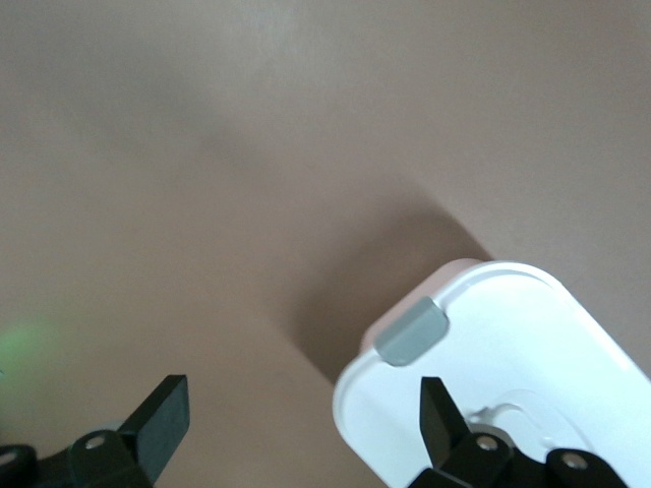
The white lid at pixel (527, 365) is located 254 mm from the end effector's fingertips.
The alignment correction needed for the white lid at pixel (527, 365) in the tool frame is 181 mm to the right and 54 mm down.
